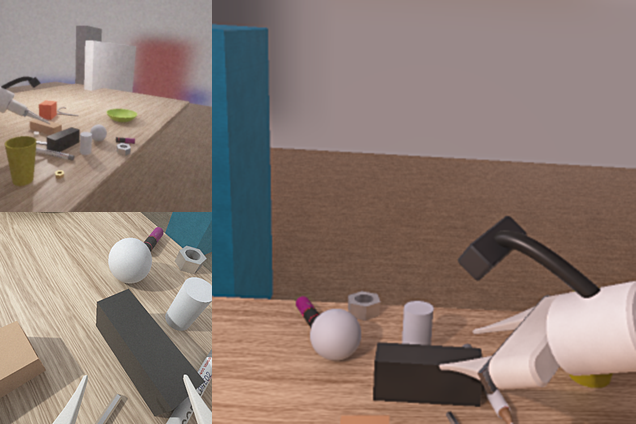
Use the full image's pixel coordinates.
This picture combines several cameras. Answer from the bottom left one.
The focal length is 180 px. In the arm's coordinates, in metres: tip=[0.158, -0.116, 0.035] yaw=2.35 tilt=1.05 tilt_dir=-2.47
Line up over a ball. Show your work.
Ball: at (130, 260)
Where the gripper would land if lowered vertically: (120, 398)
Error right in the image ~ 0.001 m
Error up in the image ~ 0.139 m
Image right, in the arm's axes = (cos(yaw), sin(yaw)) = (cos(2.35), sin(2.35)) = (-0.703, 0.711)
Image up, in the arm's axes = (-sin(yaw), cos(yaw)) = (-0.711, -0.703)
Move = error right * image right + error up * image up = 0.001 * (-0.703, 0.711) + 0.139 * (-0.711, -0.703) = (-0.100, -0.097) m
Target = tip + move = (0.158, -0.116) + (-0.100, -0.097) = (0.058, -0.213) m
Distance to move = sqrt((-0.100)**2 + (-0.097)**2) = 0.139 m
Already lined up (within 0.02 m)? 0.139 >= 0.02, so no
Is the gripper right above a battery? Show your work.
Battery: at (154, 238)
Where the gripper would land if lowered vertically: (120, 398)
Error right in the image ~ 0.044 m
Error up in the image ~ 0.237 m
Image right, in the arm's axes = (cos(yaw), sin(yaw)) = (cos(2.35), sin(2.35)) = (-0.703, 0.711)
Image up, in the arm's axes = (-sin(yaw), cos(yaw)) = (-0.711, -0.703)
Move = error right * image right + error up * image up = 0.044 * (-0.703, 0.711) + 0.237 * (-0.711, -0.703) = (-0.199, -0.135) m
Target = tip + move = (0.158, -0.116) + (-0.199, -0.135) = (-0.041, -0.251) m
Distance to move = sqrt((-0.199)**2 + (-0.135)**2) = 0.240 m
Lined up (within 0.02 m)? 0.240 >= 0.02, so no
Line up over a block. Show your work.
Block: at (145, 352)
Where the gripper would land if lowered vertically: (120, 398)
Error right in the image ~ 0.015 m
Error up in the image ~ 0.029 m
Image right, in the arm's axes = (cos(yaw), sin(yaw)) = (cos(2.35), sin(2.35)) = (-0.703, 0.711)
Image up, in the arm's axes = (-sin(yaw), cos(yaw)) = (-0.711, -0.703)
Move = error right * image right + error up * image up = 0.015 * (-0.703, 0.711) + 0.029 * (-0.711, -0.703) = (-0.031, -0.010) m
Target = tip + move = (0.158, -0.116) + (-0.031, -0.010) = (0.127, -0.126) m
Distance to move = sqrt((-0.031)**2 + (-0.010)**2) = 0.033 m
Already lined up (within 0.02 m)? 0.033 >= 0.02, so no
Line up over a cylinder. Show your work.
Cylinder: at (189, 303)
Where the gripper would land if lowered vertically: (120, 398)
Error right in the image ~ 0.062 m
Error up in the image ~ 0.082 m
Image right, in the arm's axes = (cos(yaw), sin(yaw)) = (cos(2.35), sin(2.35)) = (-0.703, 0.711)
Image up, in the arm's axes = (-sin(yaw), cos(yaw)) = (-0.711, -0.703)
Move = error right * image right + error up * image up = 0.062 * (-0.703, 0.711) + 0.082 * (-0.711, -0.703) = (-0.102, -0.014) m
Target = tip + move = (0.158, -0.116) + (-0.102, -0.014) = (0.056, -0.130) m
Distance to move = sqrt((-0.102)**2 + (-0.014)**2) = 0.103 m
Already lined up (within 0.02 m)? 0.103 >= 0.02, so no
